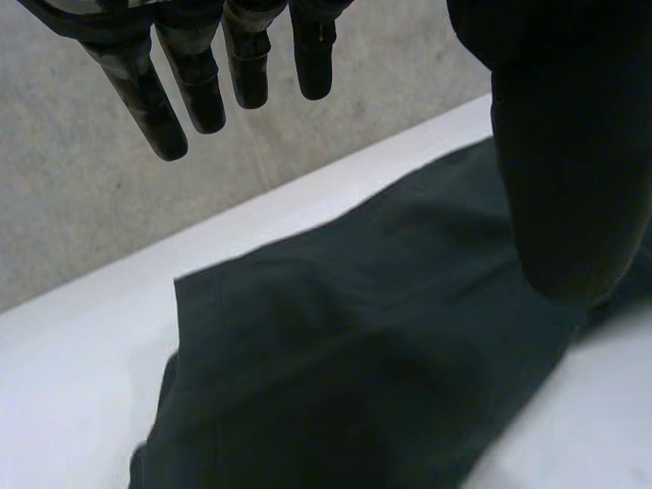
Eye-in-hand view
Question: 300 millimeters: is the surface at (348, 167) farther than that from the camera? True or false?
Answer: true

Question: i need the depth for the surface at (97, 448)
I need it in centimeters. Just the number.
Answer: 28.6

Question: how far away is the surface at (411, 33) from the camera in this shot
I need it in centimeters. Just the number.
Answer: 72.4

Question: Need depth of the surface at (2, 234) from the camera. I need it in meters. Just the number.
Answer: 0.527

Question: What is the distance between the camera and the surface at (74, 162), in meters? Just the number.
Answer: 0.544

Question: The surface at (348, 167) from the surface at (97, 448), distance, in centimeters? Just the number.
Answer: 51.6

